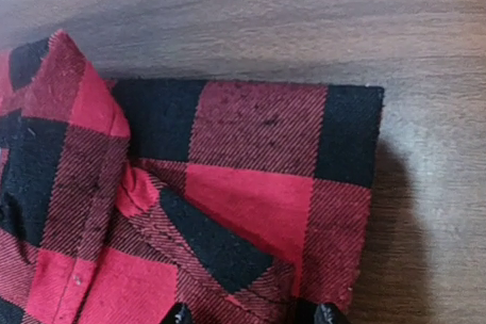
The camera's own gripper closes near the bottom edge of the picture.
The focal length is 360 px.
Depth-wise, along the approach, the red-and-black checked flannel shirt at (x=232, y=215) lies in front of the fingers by 23 millimeters.
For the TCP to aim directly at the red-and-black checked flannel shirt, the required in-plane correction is 6 millimeters left and 21 millimeters up.
